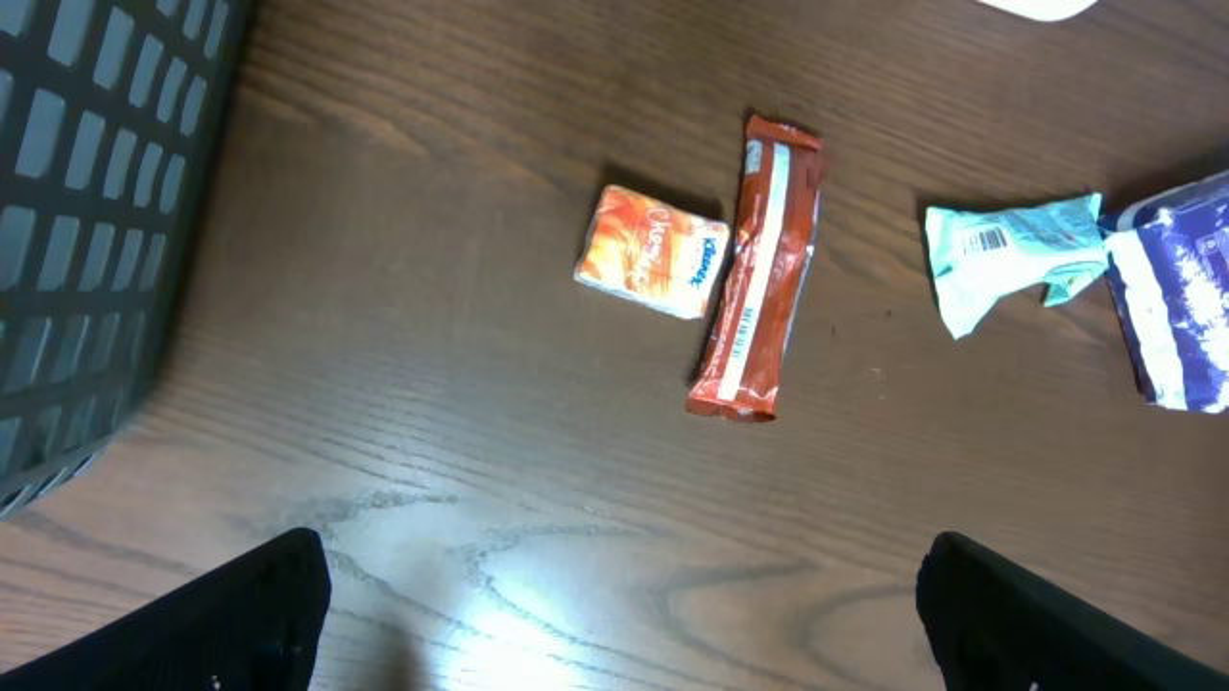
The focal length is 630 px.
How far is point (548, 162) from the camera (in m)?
0.353
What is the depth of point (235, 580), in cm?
7.8
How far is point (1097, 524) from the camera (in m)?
0.417
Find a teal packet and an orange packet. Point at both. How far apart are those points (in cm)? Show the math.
Teal packet: at (1001, 250), depth ≈ 36.4 cm
Orange packet: at (736, 386), depth ≈ 34.8 cm
Difference in the image plane ≈ 17.8 cm
Depth difference = 36.4 − 34.8 = 1.6 cm
Distance = √(difference in the image plane² + depth difference²) = √(17.8² + 1.6²) = 17.9 cm
